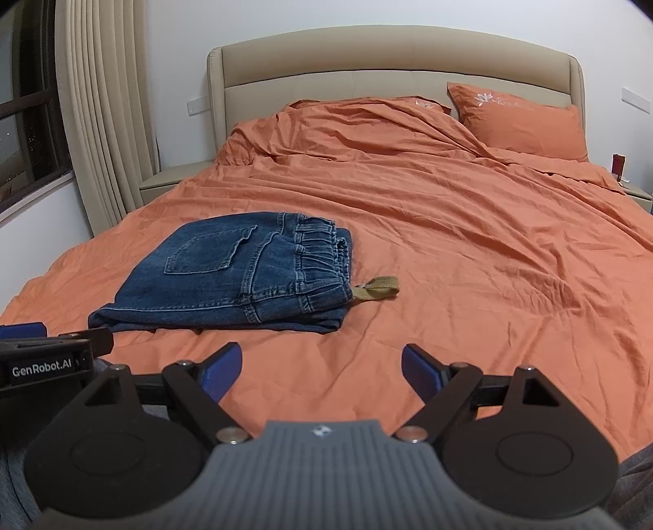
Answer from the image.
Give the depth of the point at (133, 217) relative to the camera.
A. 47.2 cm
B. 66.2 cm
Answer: B
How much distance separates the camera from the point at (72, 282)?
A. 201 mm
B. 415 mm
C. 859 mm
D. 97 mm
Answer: B
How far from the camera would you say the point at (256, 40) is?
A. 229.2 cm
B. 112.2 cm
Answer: B
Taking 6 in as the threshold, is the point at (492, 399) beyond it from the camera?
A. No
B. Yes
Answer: A
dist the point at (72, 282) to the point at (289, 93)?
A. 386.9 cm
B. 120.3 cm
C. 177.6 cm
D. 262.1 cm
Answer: B
